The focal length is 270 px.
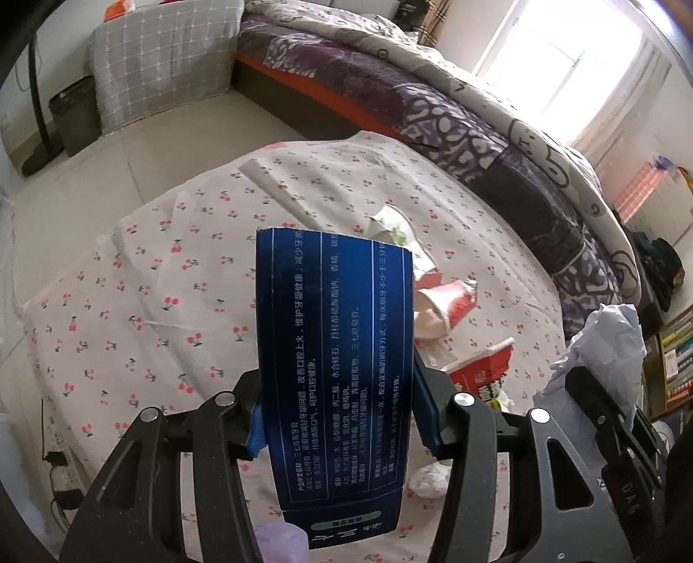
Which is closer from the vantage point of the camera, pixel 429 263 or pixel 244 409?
pixel 244 409

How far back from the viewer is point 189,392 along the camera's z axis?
7.24 inches

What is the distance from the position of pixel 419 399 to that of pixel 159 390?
211mm

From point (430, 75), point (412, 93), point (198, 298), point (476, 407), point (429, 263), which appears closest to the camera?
point (476, 407)

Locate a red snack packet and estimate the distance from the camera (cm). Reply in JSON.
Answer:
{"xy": [481, 372], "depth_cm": 21.6}

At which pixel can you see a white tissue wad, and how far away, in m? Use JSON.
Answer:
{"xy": [429, 481], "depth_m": 0.190}

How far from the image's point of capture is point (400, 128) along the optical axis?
1.821 feet

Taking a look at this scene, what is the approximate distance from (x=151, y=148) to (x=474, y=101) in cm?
102.7

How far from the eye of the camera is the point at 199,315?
0.219 metres

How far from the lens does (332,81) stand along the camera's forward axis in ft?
1.975

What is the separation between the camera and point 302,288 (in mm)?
80

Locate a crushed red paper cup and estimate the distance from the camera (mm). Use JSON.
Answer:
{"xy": [451, 303], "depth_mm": 221}

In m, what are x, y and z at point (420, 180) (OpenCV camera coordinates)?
(0.127, -0.175, 0.421)

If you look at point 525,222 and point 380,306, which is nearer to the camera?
point 380,306

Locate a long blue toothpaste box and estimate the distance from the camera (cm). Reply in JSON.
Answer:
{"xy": [338, 359], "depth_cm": 8.4}

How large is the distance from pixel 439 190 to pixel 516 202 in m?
0.199

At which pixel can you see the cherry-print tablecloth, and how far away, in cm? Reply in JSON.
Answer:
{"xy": [152, 281], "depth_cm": 21.5}

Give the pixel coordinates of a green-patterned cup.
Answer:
(390,225)

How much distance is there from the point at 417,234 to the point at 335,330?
302 millimetres

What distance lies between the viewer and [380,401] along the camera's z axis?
0.089 metres

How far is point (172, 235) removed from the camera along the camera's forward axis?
24.6 cm

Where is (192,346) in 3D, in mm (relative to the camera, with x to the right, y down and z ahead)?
(-135, 55, 203)

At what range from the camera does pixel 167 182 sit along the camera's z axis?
60.4cm
